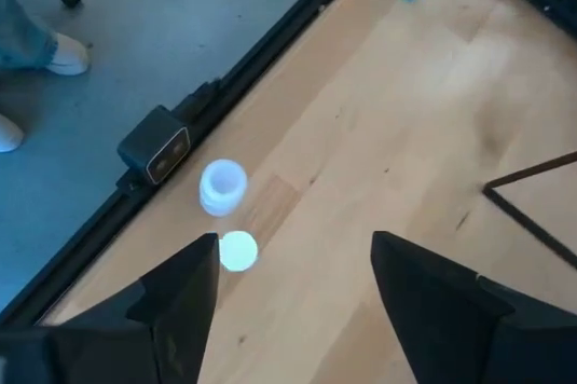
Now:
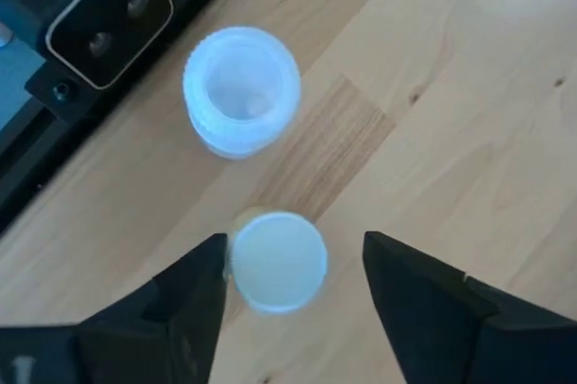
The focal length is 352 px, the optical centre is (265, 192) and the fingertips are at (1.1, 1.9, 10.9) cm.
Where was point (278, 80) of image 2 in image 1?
[237, 178]
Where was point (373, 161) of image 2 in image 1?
[292, 214]
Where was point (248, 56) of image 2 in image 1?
[225, 171]
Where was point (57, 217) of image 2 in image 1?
[126, 250]
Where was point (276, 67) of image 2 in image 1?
[236, 173]
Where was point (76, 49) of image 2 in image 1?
[153, 168]
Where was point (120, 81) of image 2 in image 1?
[163, 180]
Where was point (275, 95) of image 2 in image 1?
[236, 185]
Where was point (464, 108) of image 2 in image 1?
[338, 185]
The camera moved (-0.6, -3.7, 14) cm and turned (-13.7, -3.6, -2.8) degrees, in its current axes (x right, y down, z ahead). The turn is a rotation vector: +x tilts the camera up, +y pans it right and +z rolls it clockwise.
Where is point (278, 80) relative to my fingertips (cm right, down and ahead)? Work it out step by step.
In image 1: (237, 178)
Lens distortion: small
Without the rotation = (237, 178) rotated by (13.7, 3.6, 2.8) degrees = (261, 91)
Shift in x = 261 - 278 = -17 px
Pixels from centre = 261 - 265 = -4 px
Depth = (focal length * move right - pixels from centre * move ahead) / shift = (352 * (-0.6) - (-4) * 14) / (-17) = (-211.2 - (-56)) / (-17) = -155.2 / (-17) = 9.1 cm
Right of the camera = (x - centre x) * depth / focal length = (278 - 265) * 9.1 / 352 = 0.3 cm
Down from the camera = (y - centre y) * depth / focal length = (80 - 192) * 9.1 / 352 = -2.9 cm
Offset = (right, down, depth) - fingertips = (0.3, -2.9, 9.1) - (1.1, 1.9, 10.9) = (-0.8, -4.8, -1.8) cm
If I closed now, would that point be between the fingertips? no
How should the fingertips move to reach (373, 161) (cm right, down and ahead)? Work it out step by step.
In image 1: (292, 214)
Lens distortion: small
Without the rotation = (292, 214) rotated by (13.7, 3.6, 2.8) degrees = (316, 131)
Shift in x = 316 - 373 = -57 px
Pixels from centre = 316 - 265 = 51 px
Depth = (focal length * move right - pixels from centre * move ahead) / shift = (352 * (-0.6) - 51 * 14) / (-57) = (-211.2 - 714) / (-57) = -925.2 / (-57) = 16.2 cm
Right of the camera = (x - centre x) * depth / focal length = (373 - 265) * 16.2 / 352 = 5.0 cm
Down from the camera = (y - centre y) * depth / focal length = (161 - 192) * 16.2 / 352 = -1.4 cm
Offset = (right, down, depth) - fingertips = (5.0, -1.4, 16.2) - (1.1, 1.9, 10.9) = (3.9, -3.3, 5.3) cm
If I closed now, would that point be between the fingertips? no
